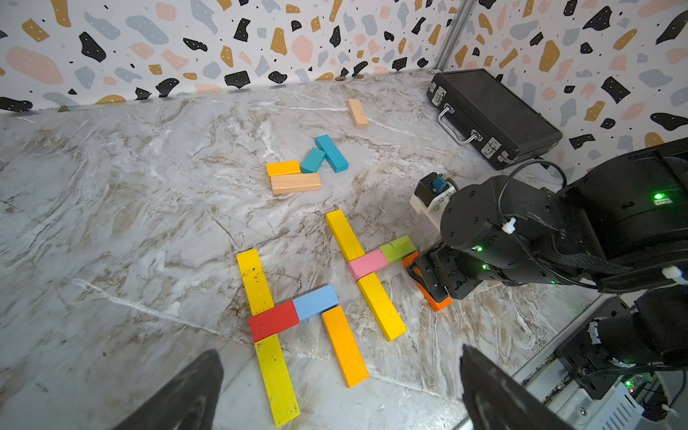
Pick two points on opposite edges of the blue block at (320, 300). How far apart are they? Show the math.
Actual size ≈ 5.9 cm
Opposite edges: (296, 310), (335, 294)
Size in the image = √((335 − 296)² + (310 − 294)²) = 42 px
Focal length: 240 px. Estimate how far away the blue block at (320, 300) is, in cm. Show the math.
Distance = focal length × actual size / size in the image = 240 × 5.9 / 42 = 33.7 cm
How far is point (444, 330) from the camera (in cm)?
36.4
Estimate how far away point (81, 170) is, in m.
0.395
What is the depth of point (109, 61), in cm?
45.4
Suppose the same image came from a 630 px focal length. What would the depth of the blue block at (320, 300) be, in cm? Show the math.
Distance = focal length × actual size / size in the image = 630 × 5.9 / 42 = 88.5 cm
